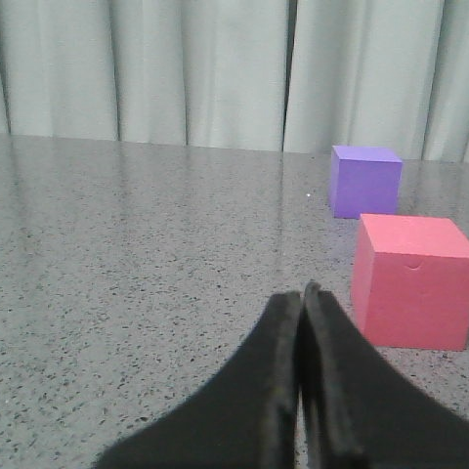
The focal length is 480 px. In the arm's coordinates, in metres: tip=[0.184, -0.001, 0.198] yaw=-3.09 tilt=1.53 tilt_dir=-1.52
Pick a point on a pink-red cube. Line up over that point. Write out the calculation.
Pink-red cube: at (415, 274)
Spot straight below the gripper: below the picture
Error right in the picture ≈ 0.070 m
Error up in the picture ≈ 0.138 m
Picture right, in the arm's axes = (cos(yaw), sin(yaw)) = (cos(-3.09), sin(-3.09)) = (-0.999, -0.052)
Picture up, in the arm's axes = (-sin(yaw), cos(yaw)) = (0.052, -0.999)
Move = error right · picture right + error up · picture up = 0.070 · (-0.999, -0.052) + 0.138 · (0.052, -0.999) = (-0.063, -0.142) m
Target = tip + move = (0.184, -0.001) + (-0.063, -0.142) = (0.121, -0.143) m
Distance to move = √((-0.063)² + (-0.142)²) = 0.155 m
Already lined up (within 0.02 m)? 0.155 ≥ 0.02, so no
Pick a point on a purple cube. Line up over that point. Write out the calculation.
Purple cube: at (365, 173)
Spot straight below the gripper: below the picture
Error right in the picture ≈ 0.073 m
Error up in the picture ≈ 0.345 m
Picture right, in the arm's axes = (cos(yaw), sin(yaw)) = (cos(-3.09), sin(-3.09)) = (-0.999, -0.052)
Picture up, in the arm's axes = (-sin(yaw), cos(yaw)) = (0.052, -0.999)
Move = error right · picture right + error up · picture up = 0.073 · (-0.999, -0.052) + 0.345 · (0.052, -0.999) = (-0.055, -0.348) m
Target = tip + move = (0.184, -0.001) + (-0.055, -0.348) = (0.129, -0.349) m
Distance to move = √((-0.055)² + (-0.348)²) = 0.352 m
Already lined up (within 0.02 m)? 0.352 ≥ 0.02, so no
